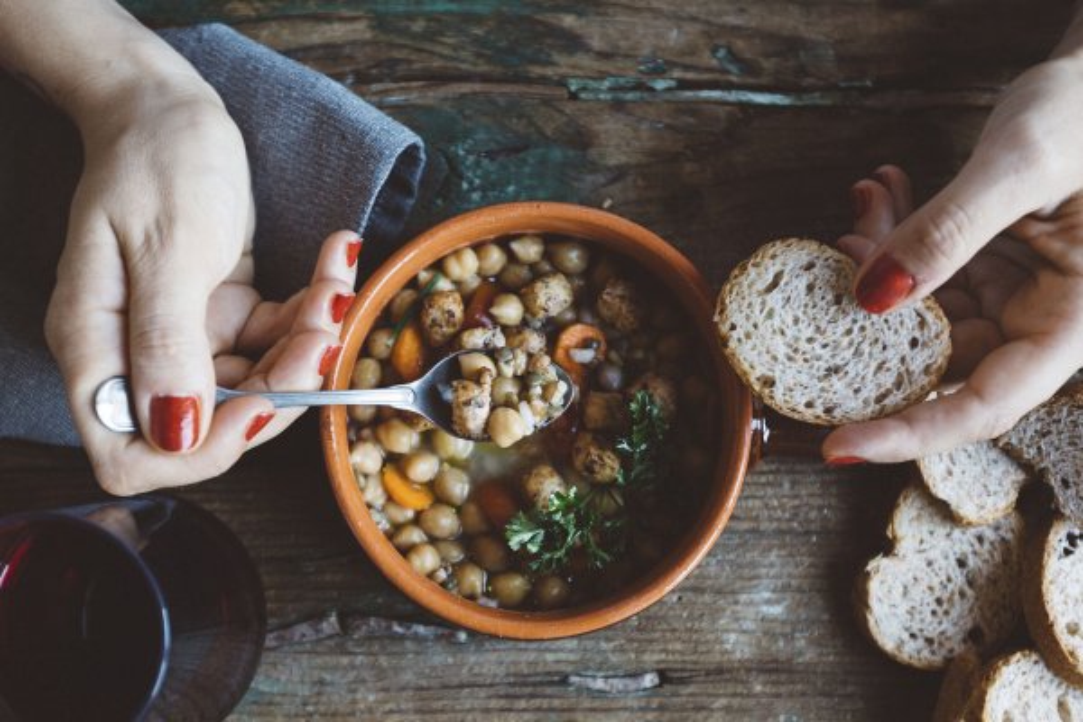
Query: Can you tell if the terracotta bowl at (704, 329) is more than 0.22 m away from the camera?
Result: yes
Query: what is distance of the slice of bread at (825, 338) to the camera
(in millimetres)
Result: About 526 mm.
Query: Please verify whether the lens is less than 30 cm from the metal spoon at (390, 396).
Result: no
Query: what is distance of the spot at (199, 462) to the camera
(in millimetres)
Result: I'd say 483 mm.
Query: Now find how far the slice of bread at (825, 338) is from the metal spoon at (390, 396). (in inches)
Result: 5.9 in
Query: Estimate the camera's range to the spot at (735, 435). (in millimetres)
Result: It's about 520 mm away.
